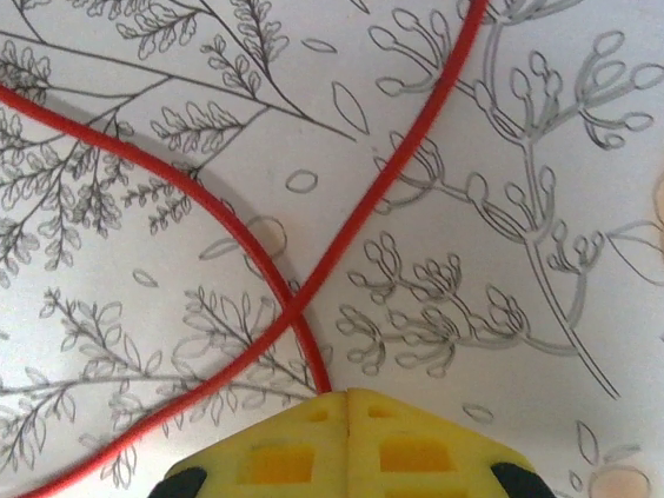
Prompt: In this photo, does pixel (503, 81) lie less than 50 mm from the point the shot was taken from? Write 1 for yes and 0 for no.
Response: 0

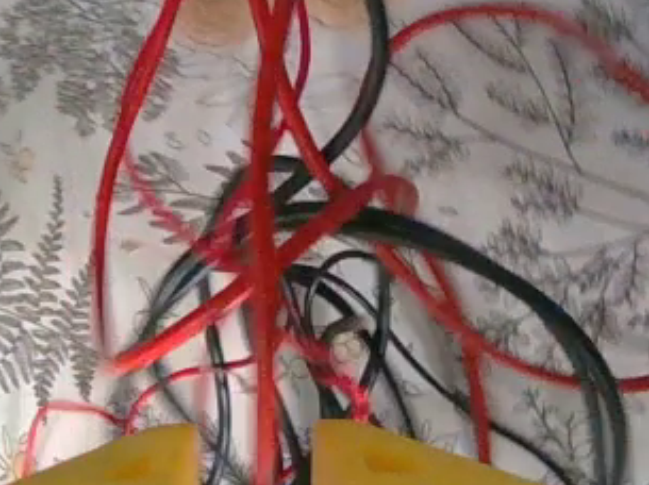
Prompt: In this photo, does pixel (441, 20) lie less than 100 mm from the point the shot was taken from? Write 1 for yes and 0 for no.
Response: 0

